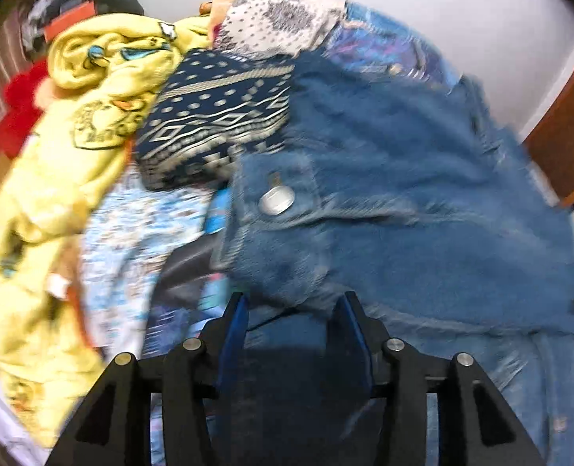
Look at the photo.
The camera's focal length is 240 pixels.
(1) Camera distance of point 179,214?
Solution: 179 mm
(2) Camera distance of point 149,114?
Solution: 182 mm
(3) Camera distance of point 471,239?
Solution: 140 mm
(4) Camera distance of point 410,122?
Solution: 182 mm
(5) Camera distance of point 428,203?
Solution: 151 mm
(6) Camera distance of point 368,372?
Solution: 63 mm
